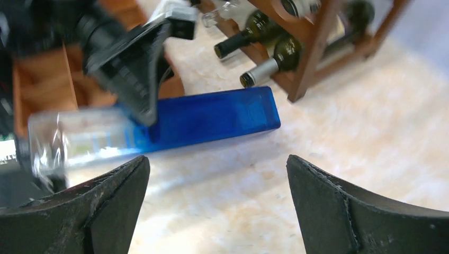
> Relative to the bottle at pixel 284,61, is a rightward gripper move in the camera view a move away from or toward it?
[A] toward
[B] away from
A
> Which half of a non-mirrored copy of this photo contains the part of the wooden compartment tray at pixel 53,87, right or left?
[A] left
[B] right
A
